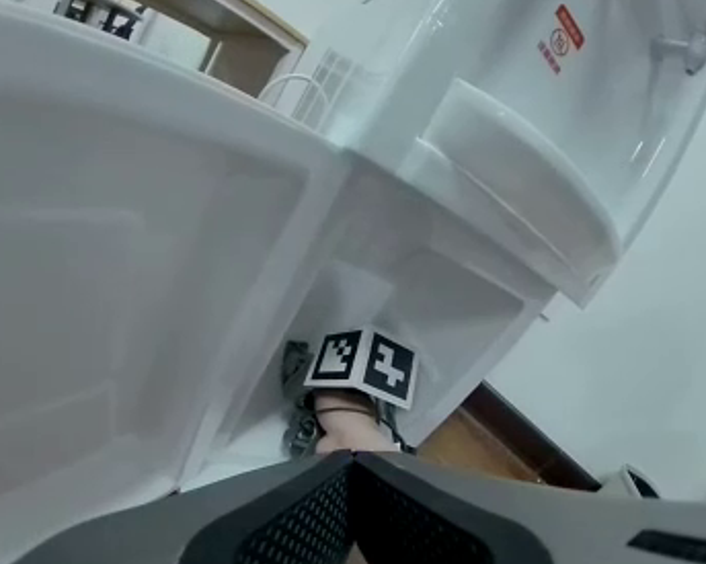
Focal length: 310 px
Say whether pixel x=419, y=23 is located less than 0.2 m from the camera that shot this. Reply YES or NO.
YES
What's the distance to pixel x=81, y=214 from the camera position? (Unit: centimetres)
9.3 cm
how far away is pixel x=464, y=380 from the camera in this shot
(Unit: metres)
0.344 m
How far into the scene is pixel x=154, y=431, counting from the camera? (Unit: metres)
0.194 m
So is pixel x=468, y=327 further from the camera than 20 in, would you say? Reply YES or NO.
NO
